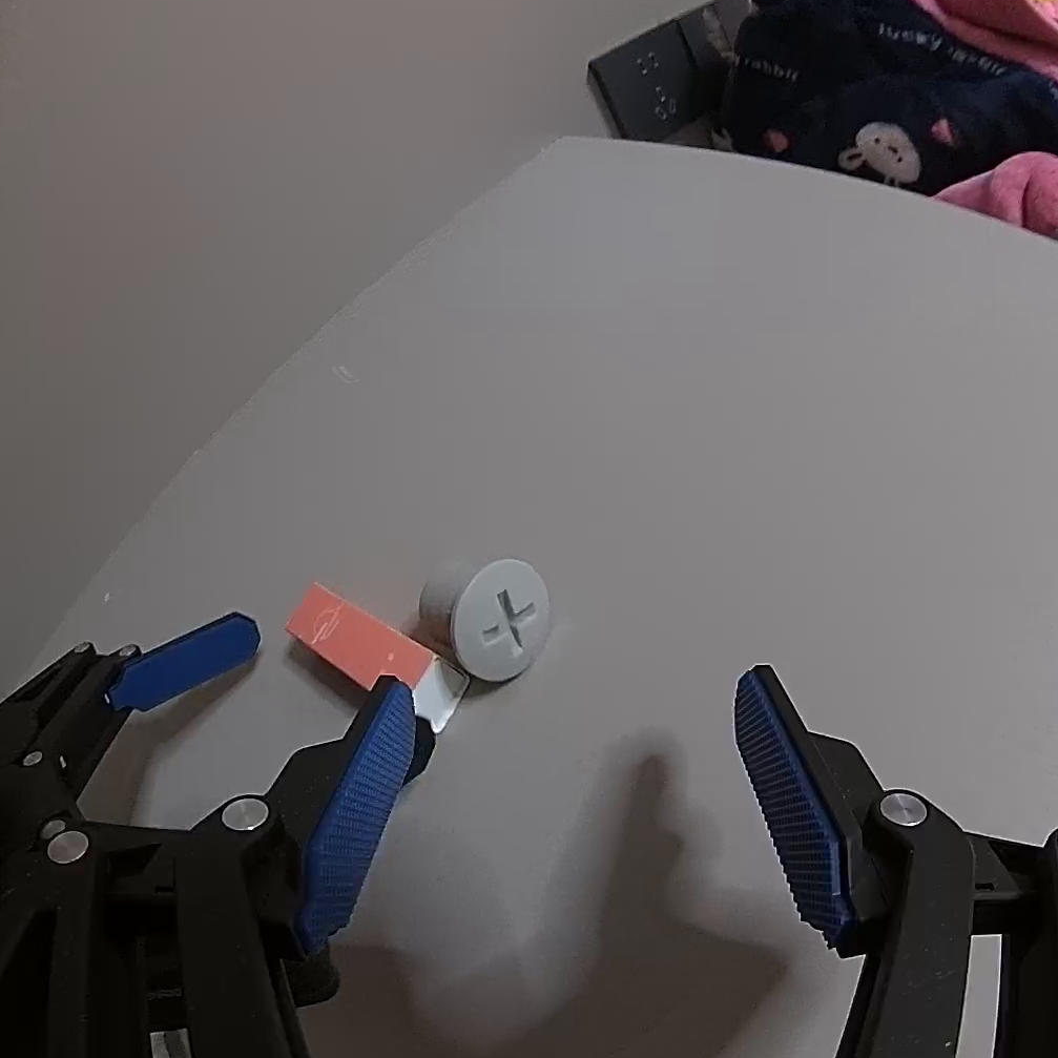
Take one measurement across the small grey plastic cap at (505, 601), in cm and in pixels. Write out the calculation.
Physical span ≈ 3.0 cm
Opposite edges: (449, 645), (539, 576)
Apparent span = √((539 − 449)² + (645 − 576)²) = 113 px
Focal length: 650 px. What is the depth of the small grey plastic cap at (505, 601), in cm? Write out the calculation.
Depth = focal length × physical span ÷ apparent span = 650 × 3.0 ÷ 113 = 17.3 cm
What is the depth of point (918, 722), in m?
0.126
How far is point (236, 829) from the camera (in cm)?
6.8
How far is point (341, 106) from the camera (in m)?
0.288
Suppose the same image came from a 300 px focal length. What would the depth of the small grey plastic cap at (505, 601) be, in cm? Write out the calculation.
Depth = focal length × physical span ÷ apparent span = 300 × 3.0 ÷ 113 = 8.0 cm
